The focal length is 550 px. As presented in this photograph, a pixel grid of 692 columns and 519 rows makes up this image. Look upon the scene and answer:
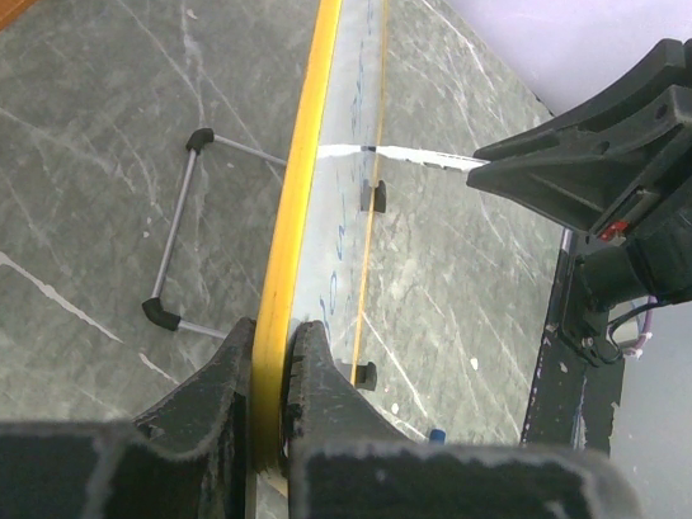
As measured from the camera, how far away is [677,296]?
1.785 feet

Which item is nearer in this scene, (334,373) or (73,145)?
(334,373)

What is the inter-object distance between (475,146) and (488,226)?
0.10 m

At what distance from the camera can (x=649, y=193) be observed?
0.992 ft

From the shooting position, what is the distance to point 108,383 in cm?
30.5

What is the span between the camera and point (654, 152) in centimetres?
28.3

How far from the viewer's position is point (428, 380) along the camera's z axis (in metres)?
0.46

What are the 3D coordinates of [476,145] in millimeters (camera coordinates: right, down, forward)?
(144, -127, 626)

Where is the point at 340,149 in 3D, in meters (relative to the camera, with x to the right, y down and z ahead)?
(-0.002, -0.036, 0.179)

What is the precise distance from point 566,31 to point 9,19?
2.161 feet

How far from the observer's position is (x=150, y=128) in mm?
378

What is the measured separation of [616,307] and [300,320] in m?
0.61

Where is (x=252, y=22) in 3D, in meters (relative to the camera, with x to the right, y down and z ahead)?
(-0.083, -0.208, 0.476)

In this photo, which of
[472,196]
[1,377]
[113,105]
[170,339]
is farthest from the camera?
[472,196]

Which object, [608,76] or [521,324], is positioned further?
[608,76]

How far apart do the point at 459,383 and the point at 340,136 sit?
1.139ft

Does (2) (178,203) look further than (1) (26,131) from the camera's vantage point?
Yes

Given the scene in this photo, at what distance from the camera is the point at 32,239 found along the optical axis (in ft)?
1.00

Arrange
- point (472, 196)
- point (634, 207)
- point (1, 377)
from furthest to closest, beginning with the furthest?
point (472, 196) → point (634, 207) → point (1, 377)

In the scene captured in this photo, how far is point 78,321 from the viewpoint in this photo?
30.6cm

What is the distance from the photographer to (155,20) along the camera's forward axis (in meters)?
0.41

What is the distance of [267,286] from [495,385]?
0.43 meters

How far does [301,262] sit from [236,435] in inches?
2.20
